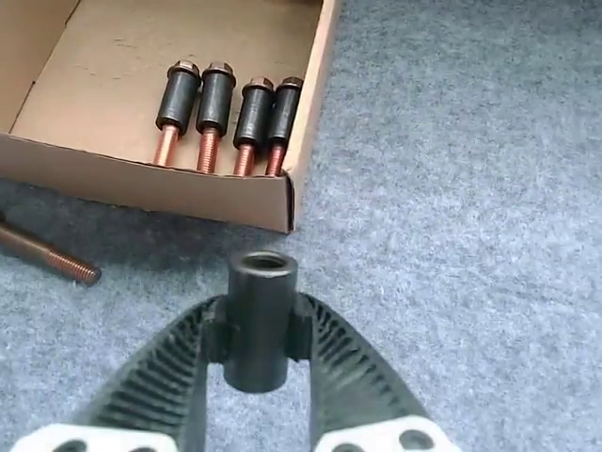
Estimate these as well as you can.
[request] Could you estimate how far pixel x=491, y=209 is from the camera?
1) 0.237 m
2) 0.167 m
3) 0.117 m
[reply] 1
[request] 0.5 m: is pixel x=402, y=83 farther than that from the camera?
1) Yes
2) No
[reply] 2
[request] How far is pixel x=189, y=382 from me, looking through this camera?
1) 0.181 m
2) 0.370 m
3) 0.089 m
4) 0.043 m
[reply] 3
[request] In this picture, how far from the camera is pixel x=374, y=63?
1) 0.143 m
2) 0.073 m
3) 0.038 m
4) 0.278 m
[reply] 4
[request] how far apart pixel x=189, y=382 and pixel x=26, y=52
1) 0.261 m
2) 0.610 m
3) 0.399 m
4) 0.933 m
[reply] 1
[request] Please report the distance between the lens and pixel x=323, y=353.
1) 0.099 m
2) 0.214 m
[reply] 1
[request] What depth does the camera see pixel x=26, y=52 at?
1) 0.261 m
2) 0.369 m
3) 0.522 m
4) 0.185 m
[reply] 1
